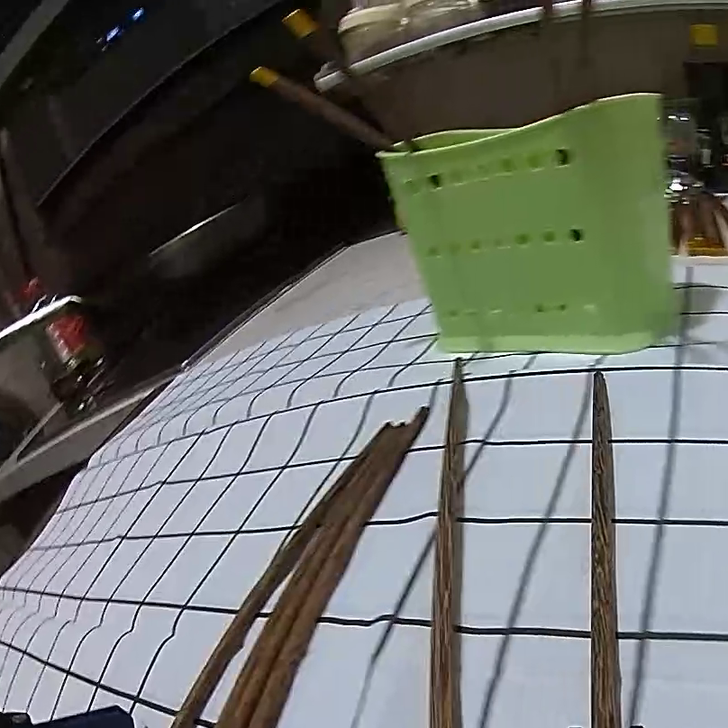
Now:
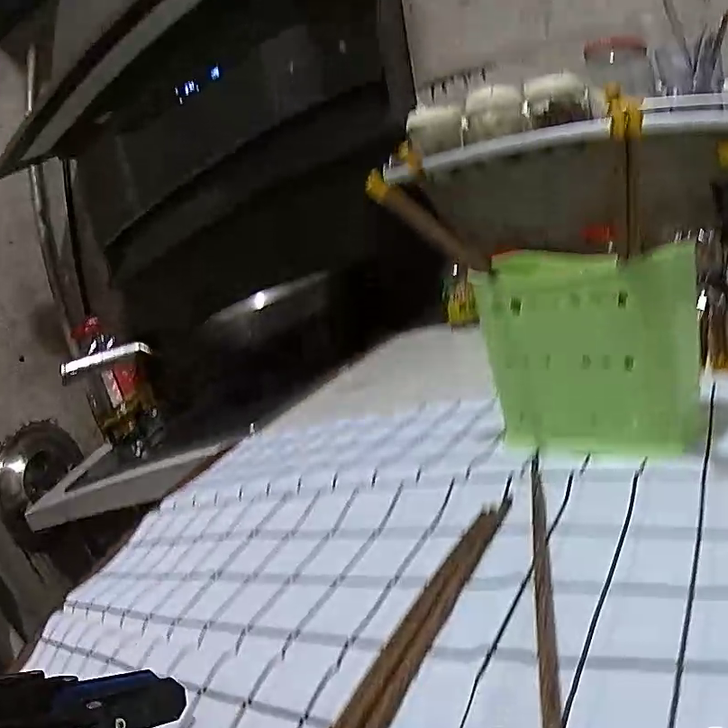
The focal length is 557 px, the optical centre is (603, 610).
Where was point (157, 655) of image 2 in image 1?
[63, 642]
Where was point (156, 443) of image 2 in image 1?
[96, 393]
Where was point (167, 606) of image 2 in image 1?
[77, 581]
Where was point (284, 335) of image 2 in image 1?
[220, 260]
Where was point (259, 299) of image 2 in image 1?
[197, 228]
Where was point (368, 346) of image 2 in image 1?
[314, 261]
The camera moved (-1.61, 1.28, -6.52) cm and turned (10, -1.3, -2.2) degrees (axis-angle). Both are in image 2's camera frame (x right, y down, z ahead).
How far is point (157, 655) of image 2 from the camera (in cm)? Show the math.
Same point in image 1: (63, 642)
Lens distortion: too large to triangulate
Depth ~ 26.0 cm
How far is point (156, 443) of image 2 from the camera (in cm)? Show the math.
Same point in image 1: (96, 393)
Lens distortion: too large to triangulate
Depth ~ 67.7 cm
